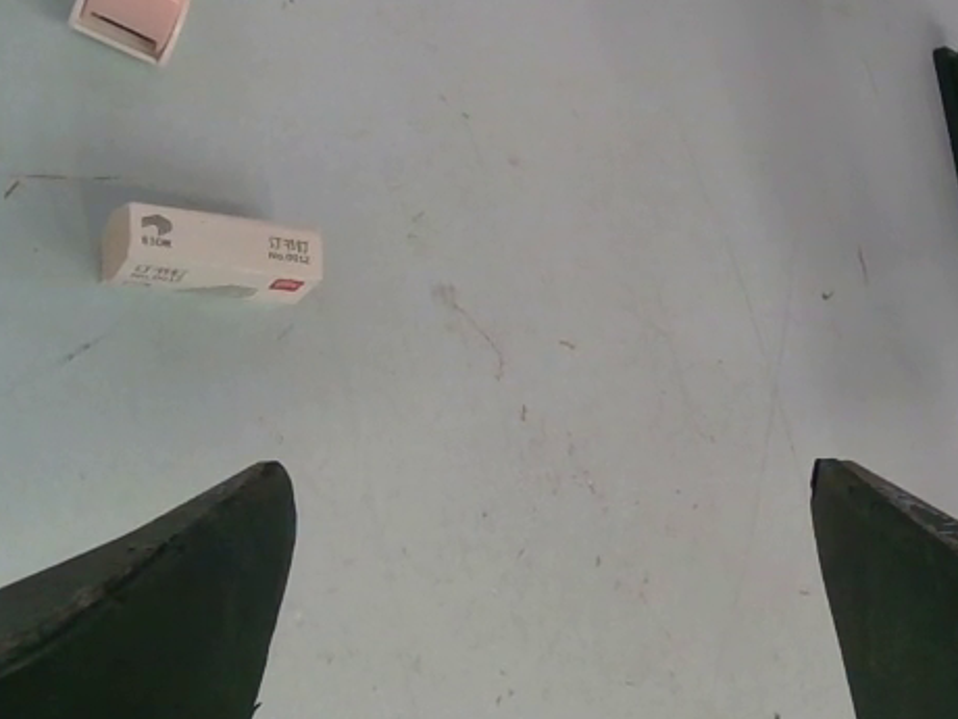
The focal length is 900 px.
- Operator check: the small cardboard box at [171, 246] left or right of TCP?
- Left.
- Is the small cardboard box at [171, 246] beyond where the jaws end up after a 2 inches advance along their pointing direction?
- Yep.
